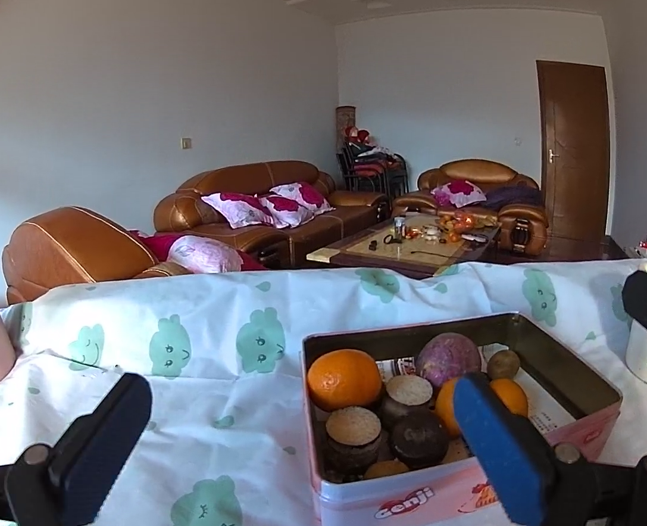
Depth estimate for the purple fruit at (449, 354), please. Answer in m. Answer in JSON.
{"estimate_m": 0.240}
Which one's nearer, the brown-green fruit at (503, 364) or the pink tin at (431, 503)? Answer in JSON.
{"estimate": "pink tin"}
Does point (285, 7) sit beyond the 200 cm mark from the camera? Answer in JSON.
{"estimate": true}
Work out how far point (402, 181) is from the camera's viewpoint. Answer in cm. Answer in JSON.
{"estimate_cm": 429.5}
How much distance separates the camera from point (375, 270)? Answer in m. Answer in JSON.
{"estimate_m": 0.374}
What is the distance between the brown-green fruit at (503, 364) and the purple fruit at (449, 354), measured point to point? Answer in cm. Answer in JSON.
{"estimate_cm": 6.7}
